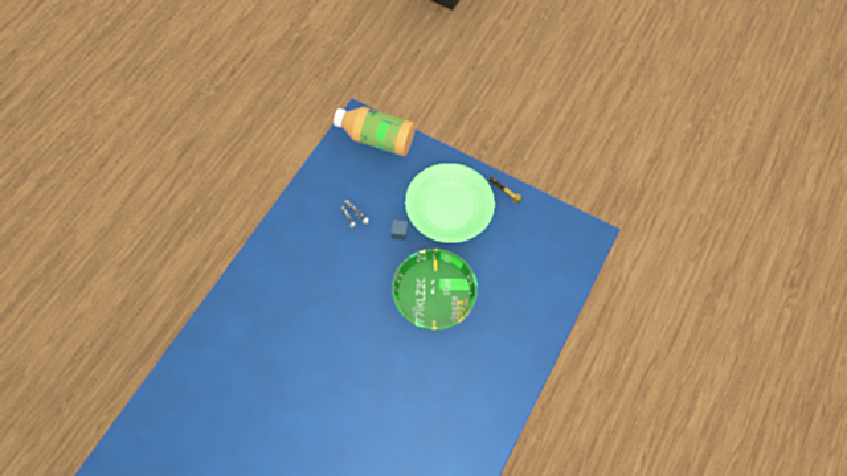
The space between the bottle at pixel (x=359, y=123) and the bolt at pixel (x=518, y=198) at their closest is 15.2 cm.
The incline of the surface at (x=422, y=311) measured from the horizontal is 0 degrees.
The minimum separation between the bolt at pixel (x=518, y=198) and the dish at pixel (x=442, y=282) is 14.9 cm.
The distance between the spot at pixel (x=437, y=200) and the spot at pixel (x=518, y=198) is 13.8 cm.
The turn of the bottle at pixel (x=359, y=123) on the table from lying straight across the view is 19 degrees.
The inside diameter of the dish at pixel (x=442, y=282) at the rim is 12.9 cm.
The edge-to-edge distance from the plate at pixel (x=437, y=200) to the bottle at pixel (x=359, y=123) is 4.6 cm.
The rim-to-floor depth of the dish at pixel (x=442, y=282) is 2.4 cm.
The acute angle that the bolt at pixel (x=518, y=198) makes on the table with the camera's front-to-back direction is 52 degrees.
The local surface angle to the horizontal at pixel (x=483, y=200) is 37 degrees.
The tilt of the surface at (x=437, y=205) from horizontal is 0 degrees.
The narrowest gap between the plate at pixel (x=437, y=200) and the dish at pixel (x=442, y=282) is 1.7 cm.
